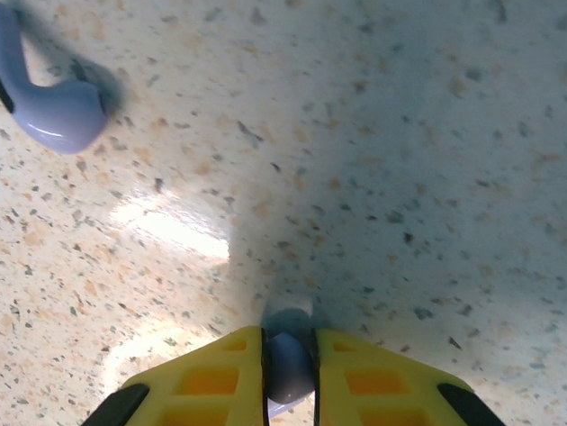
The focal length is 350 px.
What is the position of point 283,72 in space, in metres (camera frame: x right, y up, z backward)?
(0.000, 0.028, -0.071)

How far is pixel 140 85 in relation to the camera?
0.077m

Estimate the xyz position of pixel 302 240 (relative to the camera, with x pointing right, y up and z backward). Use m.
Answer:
(0.005, -0.006, -0.084)

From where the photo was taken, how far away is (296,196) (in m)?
0.080

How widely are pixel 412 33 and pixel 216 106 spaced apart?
0.041 metres

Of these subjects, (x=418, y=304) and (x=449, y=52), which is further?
(x=418, y=304)

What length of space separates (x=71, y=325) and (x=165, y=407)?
0.069 m

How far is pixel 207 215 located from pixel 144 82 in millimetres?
33

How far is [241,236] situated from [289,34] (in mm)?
46

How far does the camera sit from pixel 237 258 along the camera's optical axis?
0.089 m

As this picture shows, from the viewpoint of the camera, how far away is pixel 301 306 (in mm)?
91

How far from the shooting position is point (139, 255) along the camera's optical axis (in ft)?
0.306

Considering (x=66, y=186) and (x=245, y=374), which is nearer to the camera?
(x=245, y=374)

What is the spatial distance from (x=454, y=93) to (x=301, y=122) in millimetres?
30

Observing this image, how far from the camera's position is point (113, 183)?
0.284ft

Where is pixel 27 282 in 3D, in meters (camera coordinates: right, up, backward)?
(-0.076, -0.021, -0.104)

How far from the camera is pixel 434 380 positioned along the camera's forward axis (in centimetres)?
6.2

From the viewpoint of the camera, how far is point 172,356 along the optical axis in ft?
0.344

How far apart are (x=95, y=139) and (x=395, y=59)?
0.064 m

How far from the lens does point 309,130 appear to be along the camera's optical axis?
74 millimetres
